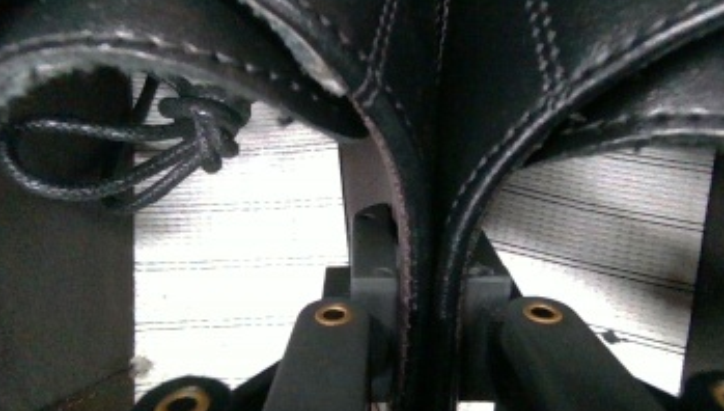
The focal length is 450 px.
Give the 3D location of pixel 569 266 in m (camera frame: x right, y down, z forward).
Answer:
(0.105, 0.031, 0.225)

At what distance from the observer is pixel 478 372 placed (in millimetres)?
79

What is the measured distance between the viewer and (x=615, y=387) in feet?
0.18

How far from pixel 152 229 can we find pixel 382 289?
0.19 meters

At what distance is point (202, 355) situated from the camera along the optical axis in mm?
233

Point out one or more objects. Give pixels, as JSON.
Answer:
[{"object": "knotted lace", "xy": [183, 133]}]

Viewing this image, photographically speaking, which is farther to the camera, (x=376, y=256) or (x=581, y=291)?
(x=581, y=291)

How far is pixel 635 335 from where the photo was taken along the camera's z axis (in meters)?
0.22

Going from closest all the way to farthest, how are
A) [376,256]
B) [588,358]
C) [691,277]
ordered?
[588,358], [376,256], [691,277]

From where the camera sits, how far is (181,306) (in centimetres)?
23.4

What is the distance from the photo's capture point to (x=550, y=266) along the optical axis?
22.5cm

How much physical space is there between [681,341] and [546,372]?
213 mm

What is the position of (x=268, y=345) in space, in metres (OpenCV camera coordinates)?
(-0.047, 0.071, 0.230)

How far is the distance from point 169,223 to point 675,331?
26.2cm

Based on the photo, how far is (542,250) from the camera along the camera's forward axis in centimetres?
22.6

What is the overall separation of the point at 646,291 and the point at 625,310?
1.4 cm

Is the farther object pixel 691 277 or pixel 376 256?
pixel 691 277

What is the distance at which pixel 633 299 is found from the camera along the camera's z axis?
22.2 centimetres
